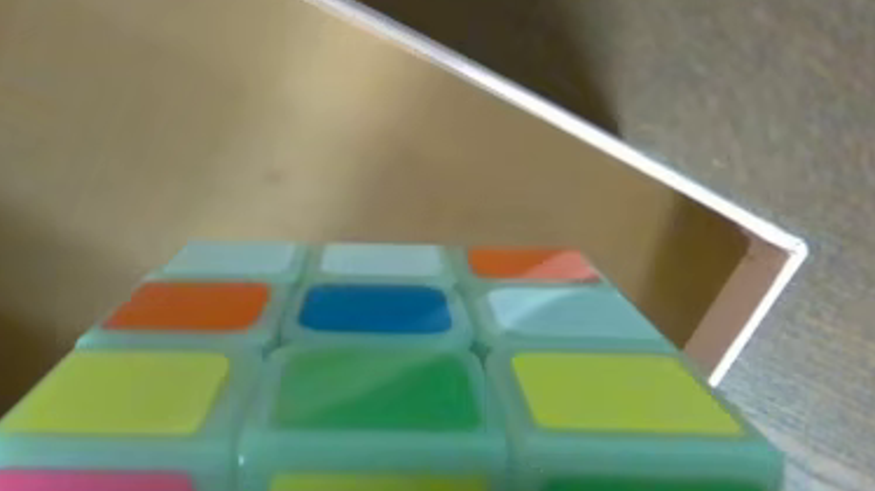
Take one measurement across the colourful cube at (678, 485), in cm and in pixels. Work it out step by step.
Physical size: about 1.9 cm
Endpoints: (513, 485), (780, 485)
Size in the image = 780 - 513 = 267 px
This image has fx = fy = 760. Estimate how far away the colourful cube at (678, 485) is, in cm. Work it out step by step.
Depth = focal length * physical size / size in the image = 760 * 1.9 / 267 = 5.4 cm
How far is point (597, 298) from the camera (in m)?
0.084
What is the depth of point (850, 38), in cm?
22.2
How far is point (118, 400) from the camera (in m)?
0.059
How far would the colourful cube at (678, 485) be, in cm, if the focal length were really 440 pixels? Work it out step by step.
Depth = focal length * physical size / size in the image = 440 * 1.9 / 267 = 3.1 cm
